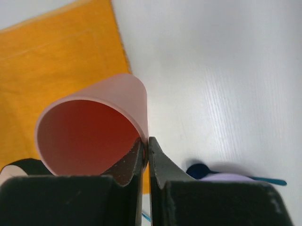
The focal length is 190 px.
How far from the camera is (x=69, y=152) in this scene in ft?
0.53

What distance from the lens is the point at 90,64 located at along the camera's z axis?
360mm

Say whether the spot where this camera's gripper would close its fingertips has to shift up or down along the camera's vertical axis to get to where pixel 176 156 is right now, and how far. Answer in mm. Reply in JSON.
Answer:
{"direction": "down", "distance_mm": 67}

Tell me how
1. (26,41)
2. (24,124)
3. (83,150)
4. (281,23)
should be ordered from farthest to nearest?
(24,124) > (26,41) > (281,23) > (83,150)

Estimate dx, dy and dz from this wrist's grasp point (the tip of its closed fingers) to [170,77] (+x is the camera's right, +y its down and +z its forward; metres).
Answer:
(0.041, -0.091, 0.203)

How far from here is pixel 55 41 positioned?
356 mm

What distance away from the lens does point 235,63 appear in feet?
1.10

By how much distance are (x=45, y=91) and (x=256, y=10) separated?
1.402ft

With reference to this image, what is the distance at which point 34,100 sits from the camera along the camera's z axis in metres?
0.39

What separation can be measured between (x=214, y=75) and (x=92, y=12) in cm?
25.5

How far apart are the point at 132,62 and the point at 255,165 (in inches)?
12.71

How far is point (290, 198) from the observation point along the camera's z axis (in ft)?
1.26

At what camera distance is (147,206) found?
0.379 ft

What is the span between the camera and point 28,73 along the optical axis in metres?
0.38

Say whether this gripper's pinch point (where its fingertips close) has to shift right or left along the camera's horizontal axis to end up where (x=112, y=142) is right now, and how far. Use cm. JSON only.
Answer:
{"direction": "left", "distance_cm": 3.9}

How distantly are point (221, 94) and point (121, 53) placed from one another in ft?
0.67

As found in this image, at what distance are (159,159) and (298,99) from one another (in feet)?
1.20

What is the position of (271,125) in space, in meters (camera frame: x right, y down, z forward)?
(0.234, 0.022, 0.353)

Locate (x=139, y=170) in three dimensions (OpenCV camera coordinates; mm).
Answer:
(-5, 26, 85)

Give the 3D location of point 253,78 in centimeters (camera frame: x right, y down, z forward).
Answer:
(18.9, -6.7, 33.7)

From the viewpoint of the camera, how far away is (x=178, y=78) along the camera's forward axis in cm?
35.1

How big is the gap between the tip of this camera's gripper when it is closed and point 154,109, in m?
0.22

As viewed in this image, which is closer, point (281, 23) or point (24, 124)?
point (281, 23)

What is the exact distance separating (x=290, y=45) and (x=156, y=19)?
23.9 centimetres

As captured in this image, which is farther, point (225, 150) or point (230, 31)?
point (225, 150)

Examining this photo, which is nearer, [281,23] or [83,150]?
[83,150]

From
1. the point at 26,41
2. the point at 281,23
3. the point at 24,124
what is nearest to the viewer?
the point at 281,23
